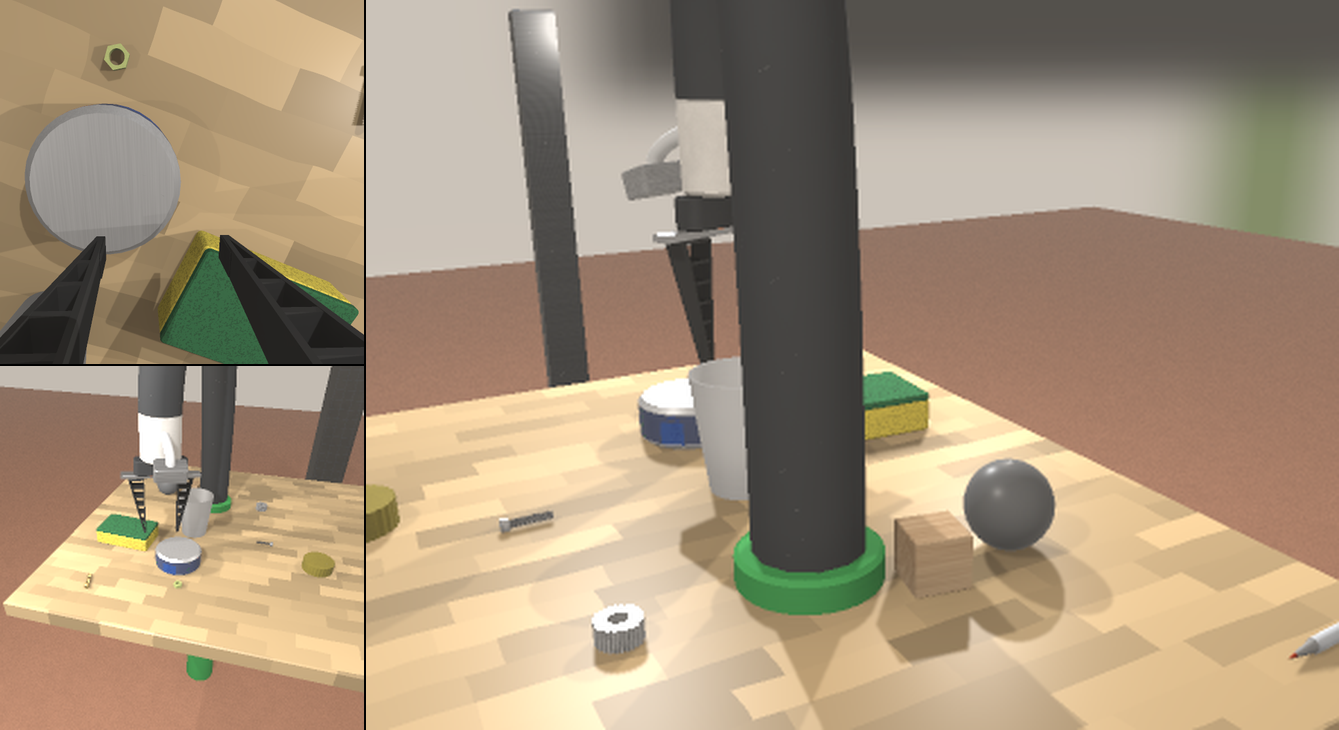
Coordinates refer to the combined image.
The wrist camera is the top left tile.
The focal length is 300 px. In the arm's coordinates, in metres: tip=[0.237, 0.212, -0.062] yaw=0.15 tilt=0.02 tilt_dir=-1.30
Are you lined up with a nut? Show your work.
Nut: at (113, 49)
Going straight down, the gripper lands at: (159, 226)
Offset right in the image ≈ -0.025 m
Offset up in the image ≈ 0.096 m
Image right, in the arm's axes = (cos(yaw), sin(yaw)) = (cos(0.15), sin(0.15)) = (0.989, 0.149)
Image up, in the arm's axes = (-sin(yaw), cos(yaw)) = (-0.149, 0.989)
Move = offset right × image right + offset up × image up = -0.025 × (0.989, 0.149) + 0.096 × (-0.149, 0.989) = (-0.039, 0.091) m
Target = tip + move = (0.237, 0.212) + (-0.039, 0.091) = (0.198, 0.303) m
Distance to move = √((-0.039)² + 0.091²) = 0.099 m
Lined up (within 0.02 m)? 0.099 ≥ 0.02, so no
